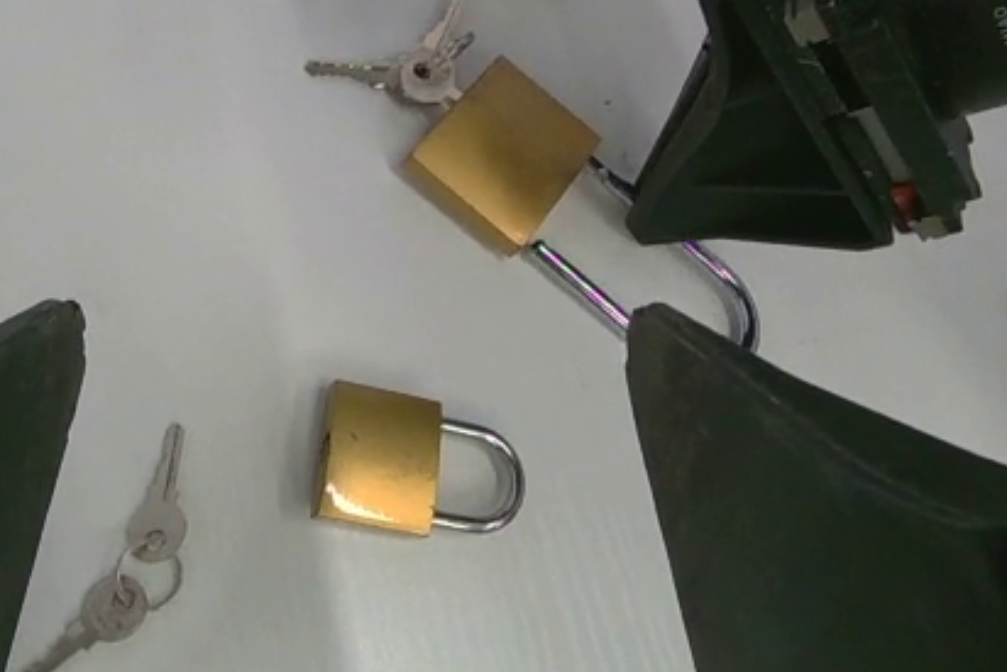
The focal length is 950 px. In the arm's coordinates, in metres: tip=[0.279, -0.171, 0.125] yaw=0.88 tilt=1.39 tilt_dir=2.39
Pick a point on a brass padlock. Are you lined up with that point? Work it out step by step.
Brass padlock: at (377, 475)
Going straight down, the gripper lands at: (229, 486)
Offset right in the image ~ 0.036 m
Offset up in the image ~ 0.002 m
Image right, in the arm's axes = (cos(yaw), sin(yaw)) = (cos(0.88), sin(0.88)) = (0.637, 0.771)
Image up, in the arm's axes = (-sin(yaw), cos(yaw)) = (-0.771, 0.637)
Move = offset right * image right + offset up * image up = 0.036 * (0.637, 0.771) + 0.002 * (-0.771, 0.637) = (0.021, 0.029) m
New position = tip + move = (0.279, -0.171) + (0.021, 0.029) = (0.300, -0.142) m
Distance to move = sqrt(0.021**2 + 0.029**2) = 0.036 m
Lined up (within 0.02 m)? 0.036 >= 0.02, so no
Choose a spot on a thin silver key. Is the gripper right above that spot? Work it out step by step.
Thin silver key: at (155, 531)
Going straight down, the gripper lands at: (229, 486)
Offset right in the image ~ -0.017 m
Offset up in the image ~ -0.012 m
Image right, in the arm's axes = (cos(yaw), sin(yaw)) = (cos(0.88), sin(0.88)) = (0.637, 0.771)
Image up, in the arm's axes = (-sin(yaw), cos(yaw)) = (-0.771, 0.637)
Move = offset right * image right + offset up * image up = -0.017 * (0.637, 0.771) + (-0.012) * (-0.771, 0.637) = (-0.002, -0.021) m
New position = tip + move = (0.279, -0.171) + (-0.002, -0.021) = (0.277, -0.192) m
Distance to move = sqrt((-0.002)**2 + (-0.021)**2) = 0.021 m
Lined up (within 0.02 m)? 0.021 >= 0.02, so no
